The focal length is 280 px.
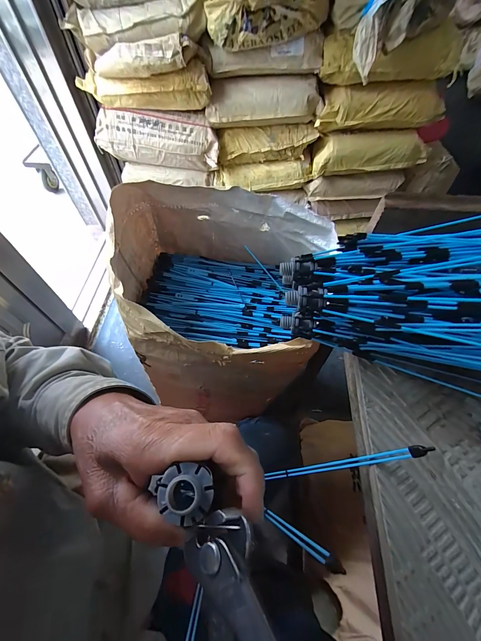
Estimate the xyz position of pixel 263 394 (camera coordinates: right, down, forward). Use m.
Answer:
(0.055, 0.174, 0.663)

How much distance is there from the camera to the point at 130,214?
554 mm

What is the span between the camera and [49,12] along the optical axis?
807mm

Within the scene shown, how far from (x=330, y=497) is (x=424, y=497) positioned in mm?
586

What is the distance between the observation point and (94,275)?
1349 mm

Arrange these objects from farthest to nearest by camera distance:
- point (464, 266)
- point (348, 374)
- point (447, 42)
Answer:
1. point (447, 42)
2. point (348, 374)
3. point (464, 266)

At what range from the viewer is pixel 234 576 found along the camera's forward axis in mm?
107

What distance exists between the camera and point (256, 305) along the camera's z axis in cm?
57.2

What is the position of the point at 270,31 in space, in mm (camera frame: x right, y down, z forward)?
(91, -862, 844)

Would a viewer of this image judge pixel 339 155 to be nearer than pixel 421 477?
No

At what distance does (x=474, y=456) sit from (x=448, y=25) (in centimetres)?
119.2

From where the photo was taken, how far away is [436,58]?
2.822 ft

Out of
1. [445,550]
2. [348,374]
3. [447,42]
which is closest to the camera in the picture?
[445,550]

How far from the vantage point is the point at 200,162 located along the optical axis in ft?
3.735

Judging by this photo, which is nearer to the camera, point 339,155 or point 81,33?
point 81,33

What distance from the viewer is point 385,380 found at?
28.8cm

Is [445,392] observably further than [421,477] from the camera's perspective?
Yes

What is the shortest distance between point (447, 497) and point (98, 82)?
1.321 m

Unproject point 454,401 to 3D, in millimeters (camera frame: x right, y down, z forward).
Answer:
(210, 80, 278)

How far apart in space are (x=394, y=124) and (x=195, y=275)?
983mm

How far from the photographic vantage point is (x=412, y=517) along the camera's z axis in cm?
22.8

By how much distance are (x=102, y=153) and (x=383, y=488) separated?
1.389 meters

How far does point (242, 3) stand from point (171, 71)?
262mm
